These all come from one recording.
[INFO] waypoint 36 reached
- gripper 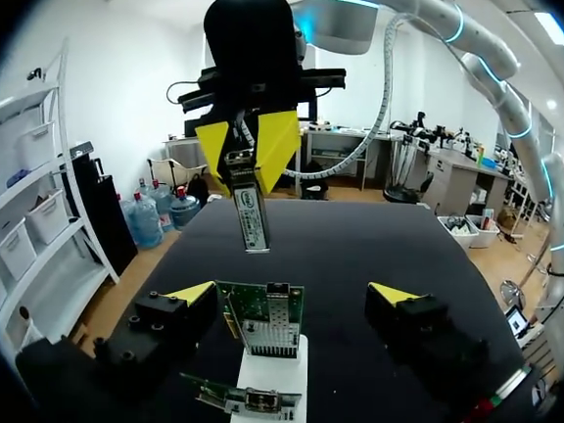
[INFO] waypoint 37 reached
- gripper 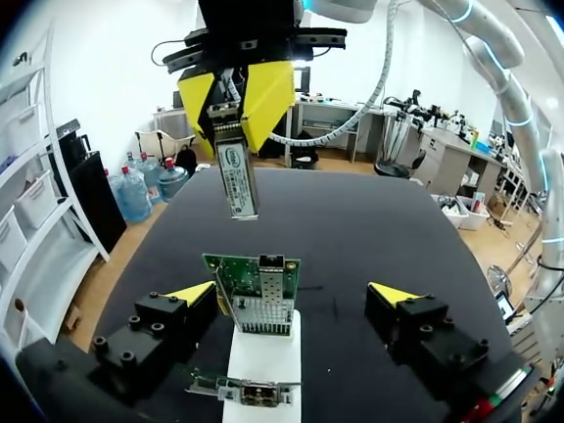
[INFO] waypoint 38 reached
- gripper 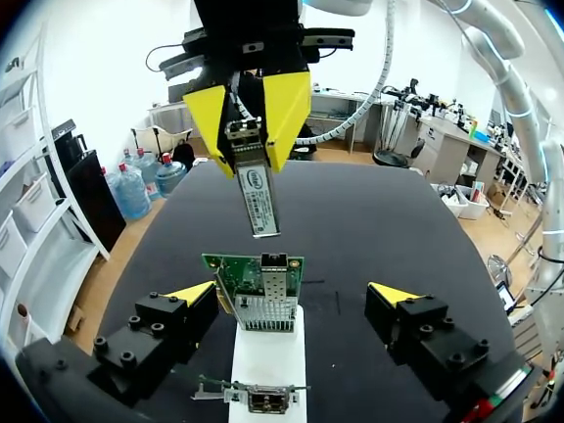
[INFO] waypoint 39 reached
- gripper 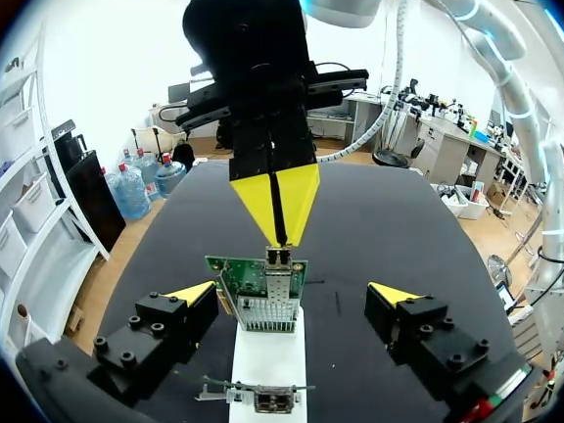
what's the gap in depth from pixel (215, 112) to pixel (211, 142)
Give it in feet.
Roughly 8.8 ft
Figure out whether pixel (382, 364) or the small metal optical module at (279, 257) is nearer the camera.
The small metal optical module at (279, 257)
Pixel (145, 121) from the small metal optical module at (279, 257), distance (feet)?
Roughly 9.2 ft
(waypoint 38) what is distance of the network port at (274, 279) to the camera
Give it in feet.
Roughly 0.4 ft
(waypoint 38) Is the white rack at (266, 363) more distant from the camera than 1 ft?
Nope
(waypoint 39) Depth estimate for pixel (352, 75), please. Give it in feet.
Roughly 0.4 ft
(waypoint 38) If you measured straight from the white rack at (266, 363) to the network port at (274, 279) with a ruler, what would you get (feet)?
Roughly 0.4 ft
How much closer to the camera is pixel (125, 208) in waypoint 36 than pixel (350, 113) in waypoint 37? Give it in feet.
3.3 ft
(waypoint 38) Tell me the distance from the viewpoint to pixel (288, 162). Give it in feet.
Roughly 1.8 ft
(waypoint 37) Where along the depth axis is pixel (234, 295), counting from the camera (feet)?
Roughly 0.5 ft
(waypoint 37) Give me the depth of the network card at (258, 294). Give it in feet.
Roughly 0.5 ft
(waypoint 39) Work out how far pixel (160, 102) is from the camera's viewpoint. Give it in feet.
Roughly 7.1 ft
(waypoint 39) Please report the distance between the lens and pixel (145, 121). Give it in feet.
Roughly 6.6 ft
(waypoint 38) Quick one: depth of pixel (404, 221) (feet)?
Roughly 1.2 ft
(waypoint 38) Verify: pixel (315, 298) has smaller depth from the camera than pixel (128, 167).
Yep
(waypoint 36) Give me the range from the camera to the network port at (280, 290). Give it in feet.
Roughly 0.4 ft
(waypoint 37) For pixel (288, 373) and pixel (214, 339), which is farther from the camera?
Pixel (214, 339)
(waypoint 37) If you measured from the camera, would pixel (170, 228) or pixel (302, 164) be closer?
Pixel (170, 228)
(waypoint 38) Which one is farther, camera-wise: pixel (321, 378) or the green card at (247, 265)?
Pixel (321, 378)
